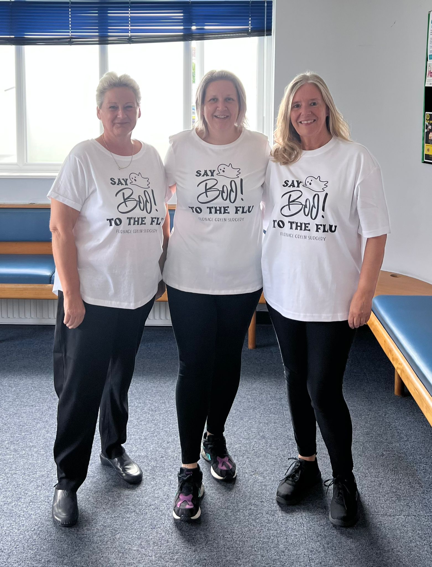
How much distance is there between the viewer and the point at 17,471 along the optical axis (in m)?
2.06

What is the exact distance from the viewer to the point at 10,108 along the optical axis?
4.11 metres

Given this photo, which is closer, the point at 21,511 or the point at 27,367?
the point at 21,511

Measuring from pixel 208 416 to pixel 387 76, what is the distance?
2.61 m

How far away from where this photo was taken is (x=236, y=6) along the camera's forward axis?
3.80 metres

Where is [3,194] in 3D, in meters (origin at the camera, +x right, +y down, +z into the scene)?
(-1.70, -0.71, 4.05)

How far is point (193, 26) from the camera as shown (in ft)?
12.6

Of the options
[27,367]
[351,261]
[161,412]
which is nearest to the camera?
[351,261]

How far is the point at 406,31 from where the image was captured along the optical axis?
3.22 meters

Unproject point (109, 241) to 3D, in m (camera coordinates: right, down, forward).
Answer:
(-0.35, -0.13, 1.64)

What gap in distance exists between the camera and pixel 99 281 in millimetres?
1662

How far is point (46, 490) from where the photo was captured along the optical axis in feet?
6.35

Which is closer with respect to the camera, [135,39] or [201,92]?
[201,92]

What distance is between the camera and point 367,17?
337cm

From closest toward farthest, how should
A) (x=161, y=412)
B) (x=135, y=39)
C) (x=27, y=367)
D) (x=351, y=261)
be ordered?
(x=351, y=261) < (x=161, y=412) < (x=27, y=367) < (x=135, y=39)

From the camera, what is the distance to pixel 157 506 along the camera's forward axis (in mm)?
1847

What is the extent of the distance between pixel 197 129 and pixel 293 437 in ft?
4.70

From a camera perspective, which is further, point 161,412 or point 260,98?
point 260,98

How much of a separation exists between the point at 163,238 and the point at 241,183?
0.40 m

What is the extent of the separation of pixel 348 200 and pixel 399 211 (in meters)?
2.07

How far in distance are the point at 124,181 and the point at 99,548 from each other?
46.8 inches

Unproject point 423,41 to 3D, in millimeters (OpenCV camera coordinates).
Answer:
(1273, -1482, 3105)

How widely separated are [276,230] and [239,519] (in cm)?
102
